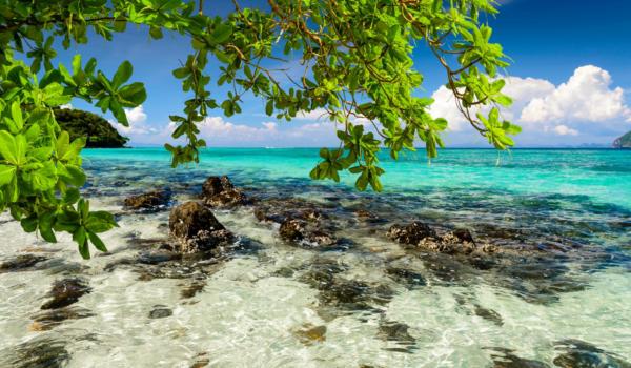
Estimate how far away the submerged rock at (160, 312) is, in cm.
531.2
